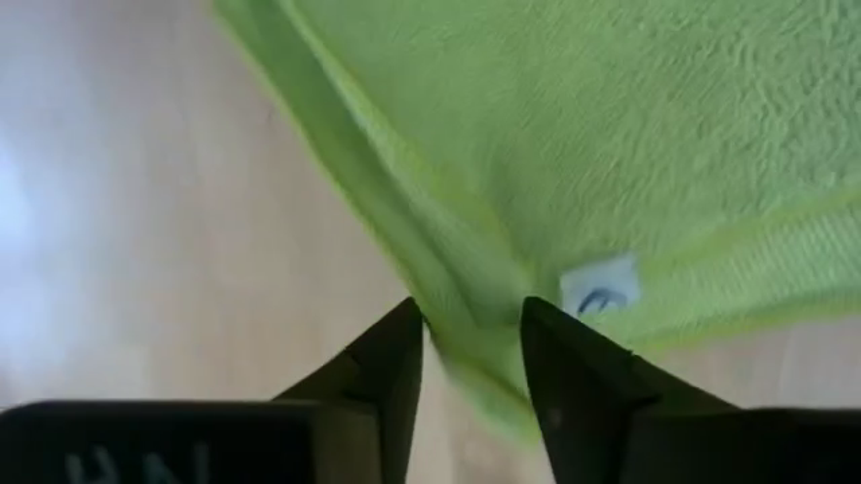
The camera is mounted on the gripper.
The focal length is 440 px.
What advance is still needed to bring the fingertips level with the white label seen at <599, 288> (metres)? No need to be exact. Answer: roughly 0.02 metres
In its own camera frame, must the tool tip rise or drop to point straight at the green towel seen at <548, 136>? Answer: up
Which way must you shift to be aligned with the white label seen at <599, 288>: left or right? Answer: right
To get my fingers lined up with the green towel, which way and how far do I move sideways (metres)? No need to be exact. Answer: right 0.02 metres
